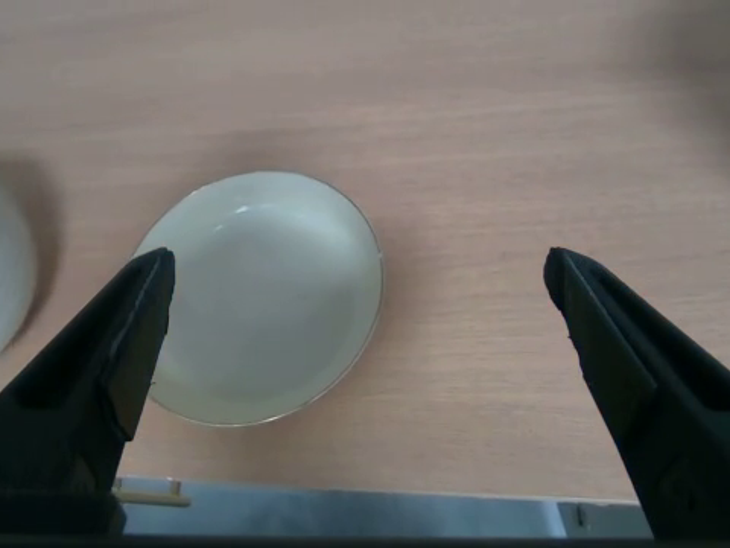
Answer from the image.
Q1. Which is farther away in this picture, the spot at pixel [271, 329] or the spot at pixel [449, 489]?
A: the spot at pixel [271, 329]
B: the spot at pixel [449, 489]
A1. A

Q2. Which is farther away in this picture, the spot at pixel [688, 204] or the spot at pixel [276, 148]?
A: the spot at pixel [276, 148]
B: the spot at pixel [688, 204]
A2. A

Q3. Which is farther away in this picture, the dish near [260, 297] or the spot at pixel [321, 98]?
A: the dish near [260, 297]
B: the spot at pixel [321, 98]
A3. B

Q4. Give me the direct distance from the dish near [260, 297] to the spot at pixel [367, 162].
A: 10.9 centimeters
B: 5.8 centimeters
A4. A

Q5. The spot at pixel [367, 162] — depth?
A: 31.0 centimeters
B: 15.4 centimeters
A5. A

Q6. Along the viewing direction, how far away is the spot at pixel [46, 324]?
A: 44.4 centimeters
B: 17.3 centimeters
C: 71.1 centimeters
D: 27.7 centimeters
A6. D

